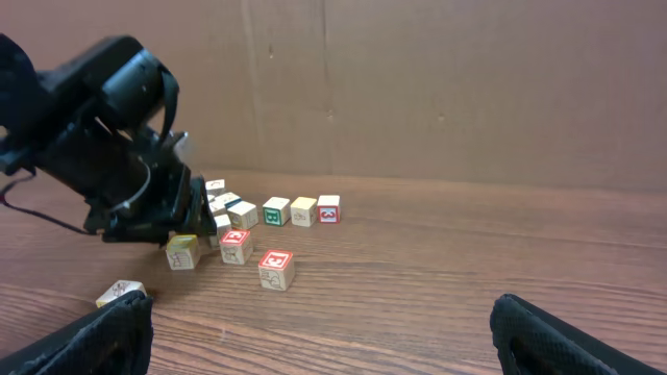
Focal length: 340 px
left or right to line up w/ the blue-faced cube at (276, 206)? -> left
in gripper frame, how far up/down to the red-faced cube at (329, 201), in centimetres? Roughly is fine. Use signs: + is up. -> -15
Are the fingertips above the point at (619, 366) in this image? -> yes
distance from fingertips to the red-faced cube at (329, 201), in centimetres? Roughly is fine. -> 39
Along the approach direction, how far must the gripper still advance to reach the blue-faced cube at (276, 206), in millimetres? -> 357
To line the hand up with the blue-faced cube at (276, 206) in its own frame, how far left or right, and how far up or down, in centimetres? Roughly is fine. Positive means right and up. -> (-8, -16)
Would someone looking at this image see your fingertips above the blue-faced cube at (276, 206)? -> no
